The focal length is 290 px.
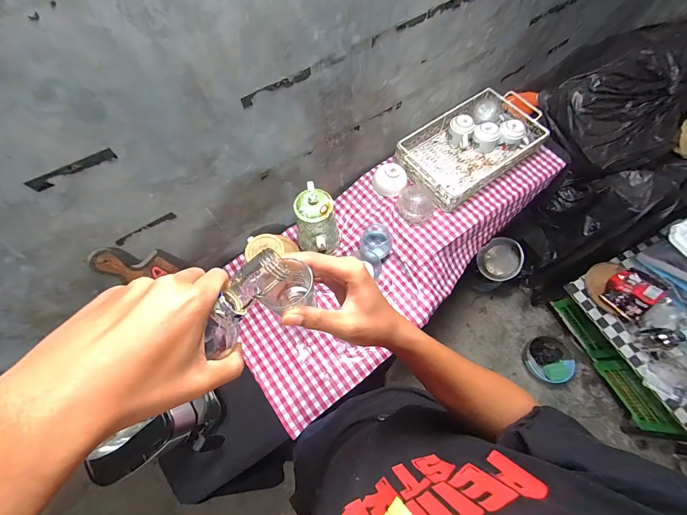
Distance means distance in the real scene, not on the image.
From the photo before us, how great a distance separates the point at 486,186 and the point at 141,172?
35.36 inches

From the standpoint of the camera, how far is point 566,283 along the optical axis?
3.989ft

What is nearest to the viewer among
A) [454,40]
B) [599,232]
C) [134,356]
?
[134,356]

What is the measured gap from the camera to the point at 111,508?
1.183m

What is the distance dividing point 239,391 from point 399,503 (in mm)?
580

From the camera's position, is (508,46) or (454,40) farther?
(508,46)

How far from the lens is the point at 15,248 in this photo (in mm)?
494

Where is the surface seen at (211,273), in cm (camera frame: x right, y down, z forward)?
(-10.1, 1.3, 22.2)

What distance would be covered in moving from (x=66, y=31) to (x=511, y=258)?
1568mm

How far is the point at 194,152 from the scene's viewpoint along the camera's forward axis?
1.786 feet

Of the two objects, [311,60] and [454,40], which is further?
[454,40]

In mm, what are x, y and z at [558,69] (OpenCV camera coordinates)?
(862, -755, 1163)

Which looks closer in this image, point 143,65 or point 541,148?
point 143,65

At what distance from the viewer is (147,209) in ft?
1.919

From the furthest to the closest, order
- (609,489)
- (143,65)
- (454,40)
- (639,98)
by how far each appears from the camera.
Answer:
(639,98) > (454,40) > (143,65) > (609,489)

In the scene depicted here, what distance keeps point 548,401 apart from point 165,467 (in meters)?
1.618

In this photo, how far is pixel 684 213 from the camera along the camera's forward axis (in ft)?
3.676

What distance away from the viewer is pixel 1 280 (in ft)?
1.705

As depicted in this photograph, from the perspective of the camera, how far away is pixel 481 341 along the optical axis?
1442mm

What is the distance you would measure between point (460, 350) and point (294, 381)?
40.98 inches

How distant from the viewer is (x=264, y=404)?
742mm

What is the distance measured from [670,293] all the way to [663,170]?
54.4 centimetres

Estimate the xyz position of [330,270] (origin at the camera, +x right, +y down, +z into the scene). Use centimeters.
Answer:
(-1.2, 1.2, 26.3)
